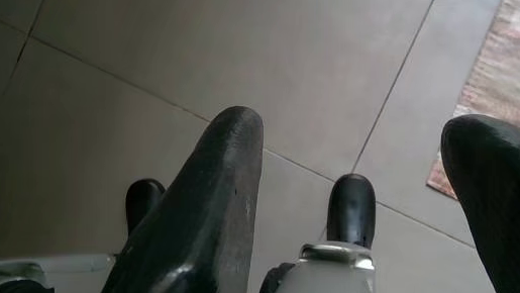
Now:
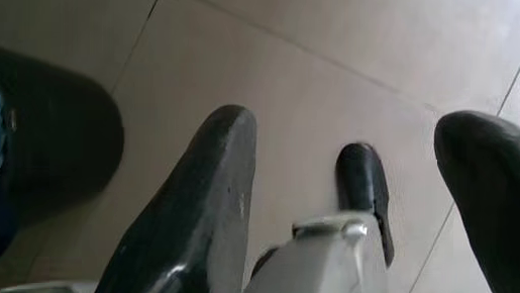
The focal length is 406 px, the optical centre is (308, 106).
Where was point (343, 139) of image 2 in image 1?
hidden
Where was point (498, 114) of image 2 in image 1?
[358, 165]
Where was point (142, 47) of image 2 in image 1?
[9, 100]
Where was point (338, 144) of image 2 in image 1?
hidden
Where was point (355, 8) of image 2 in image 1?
[217, 62]
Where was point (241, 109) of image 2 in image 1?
on the gripper
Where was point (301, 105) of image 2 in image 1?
[166, 159]
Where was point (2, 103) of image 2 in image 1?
out of view
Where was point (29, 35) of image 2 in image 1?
out of view
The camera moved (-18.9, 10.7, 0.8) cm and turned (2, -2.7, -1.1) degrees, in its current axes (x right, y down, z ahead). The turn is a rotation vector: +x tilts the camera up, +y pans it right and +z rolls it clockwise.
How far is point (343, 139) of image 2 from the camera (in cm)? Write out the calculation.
In image 1: hidden, so can't triangulate
Depth ≈ 64.4 cm
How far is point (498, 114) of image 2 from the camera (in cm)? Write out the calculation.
In image 1: (358, 165)
Lens distortion: small
Corrected for the turn = (358, 165) rotated by (-2, 2.7, 1.1) degrees = (377, 181)
Parallax in x = 377 - 498 = -121 px
Pixels from centre = 377 - 308 = 69 px
Depth = (focal length × move right - pixels from centre × move ahead) / parallax = (406 × (-18.9) - 69 × 0.8) / (-121) = (-7673.4 - 55.2) / (-121) = -7728.6 / (-121) = 63.9 cm
